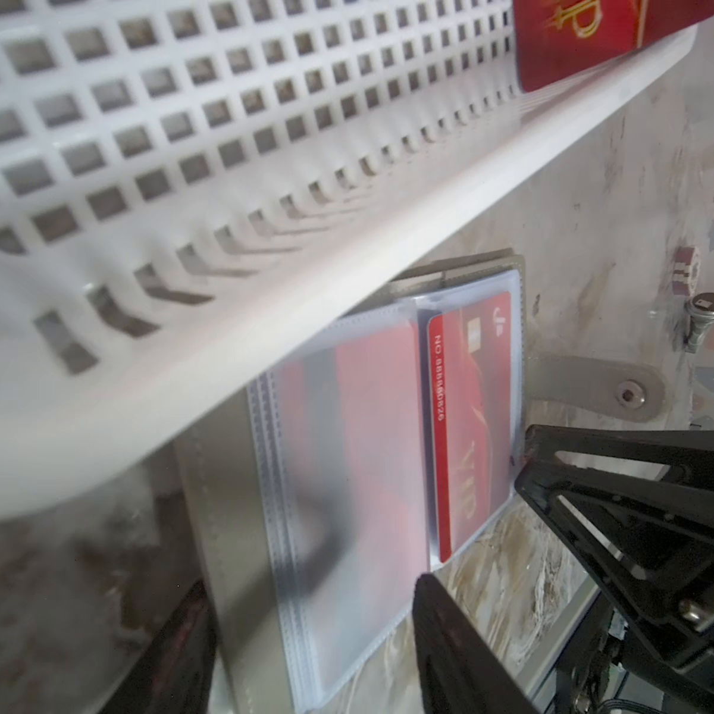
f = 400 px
The red VIP card at pixel (471,343) must be brought in line with the gripper. Does it move left or right in the image?
left
Which vertical direction in the image takes the gripper toward the red VIP card at pixel (471,343), down or up?
up
